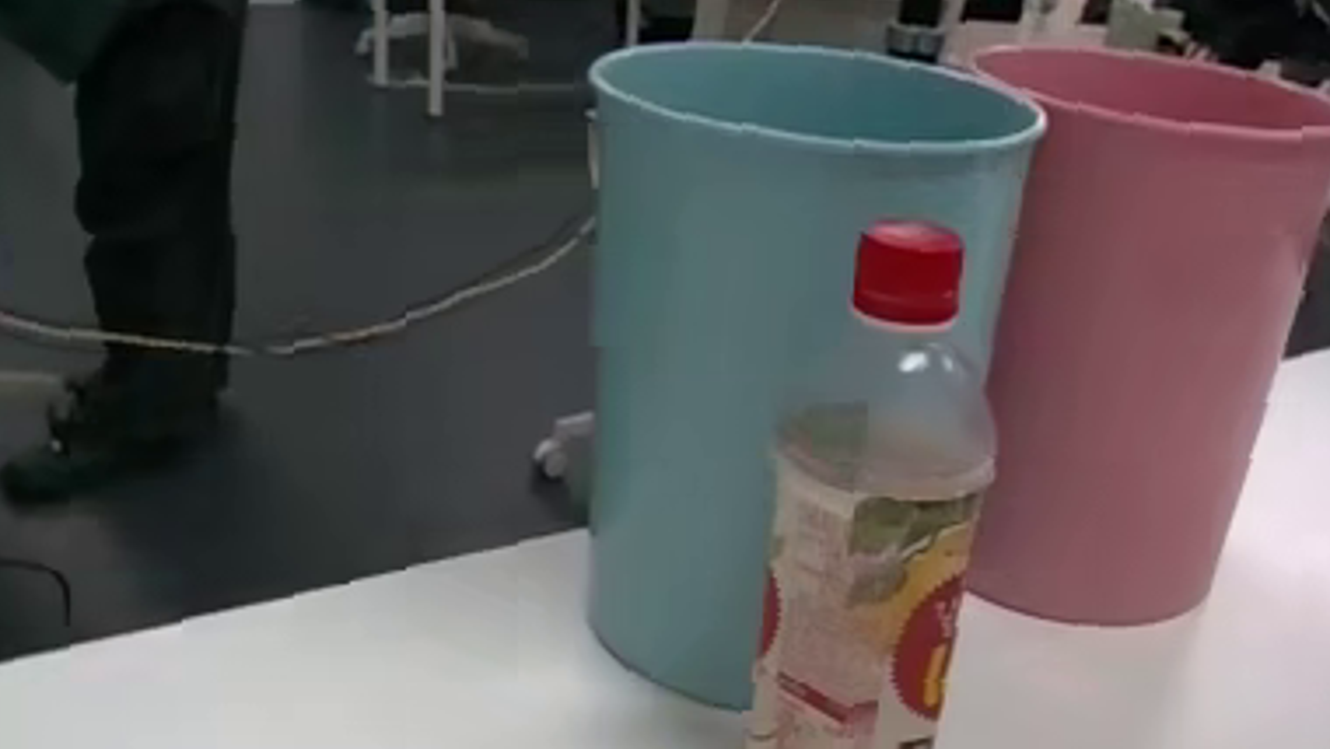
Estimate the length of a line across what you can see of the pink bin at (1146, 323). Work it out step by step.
Real size ≈ 27.0 cm
Edges: (1033, 613), (1173, 53)
Size in the image = √((1173 − 1033)² + (613 − 53)²) = 577 px
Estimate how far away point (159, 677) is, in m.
0.509
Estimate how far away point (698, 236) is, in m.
0.448
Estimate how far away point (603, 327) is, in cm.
50.2
